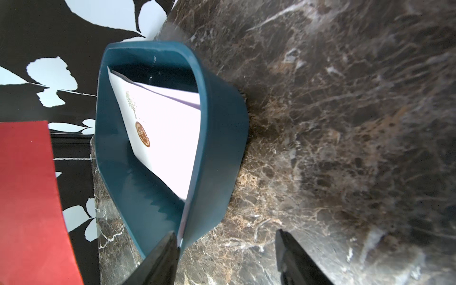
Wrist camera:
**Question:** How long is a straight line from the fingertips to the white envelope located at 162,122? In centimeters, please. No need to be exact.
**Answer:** 11

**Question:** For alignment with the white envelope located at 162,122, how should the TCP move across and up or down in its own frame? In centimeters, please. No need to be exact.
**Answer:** 6 left, 4 up

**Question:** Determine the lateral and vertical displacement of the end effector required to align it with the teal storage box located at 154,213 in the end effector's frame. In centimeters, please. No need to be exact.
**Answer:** 8 left, 6 down

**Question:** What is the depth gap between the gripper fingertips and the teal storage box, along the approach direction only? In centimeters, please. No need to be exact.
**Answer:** 7

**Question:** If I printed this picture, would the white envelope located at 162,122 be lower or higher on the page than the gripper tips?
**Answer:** higher

